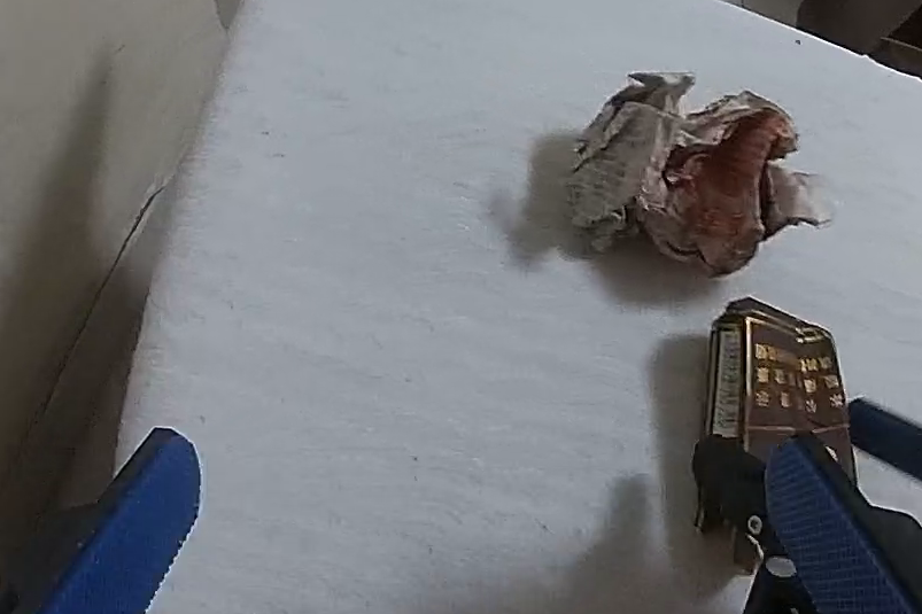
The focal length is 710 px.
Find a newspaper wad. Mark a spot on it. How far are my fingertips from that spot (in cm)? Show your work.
Where the fingertips would meet: pixel (485, 430), depth ≈ 13.1 cm
Newspaper wad: pixel (703, 183), depth ≈ 21.9 cm
Forward = object depth − fingertip depth = 21.9 − 13.1 = 8.8 cm
Right of the fingertips ≈ 7.0 cm
Down from the fingertips ≈ -5.5 cm
Straight-line distance = √(forward² + right² + down²) = √(8.8² + 7.0² + (-5.5)²) = 12.5 cm
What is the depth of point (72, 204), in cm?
43.8
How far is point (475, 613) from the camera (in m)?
0.178
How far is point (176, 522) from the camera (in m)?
0.097
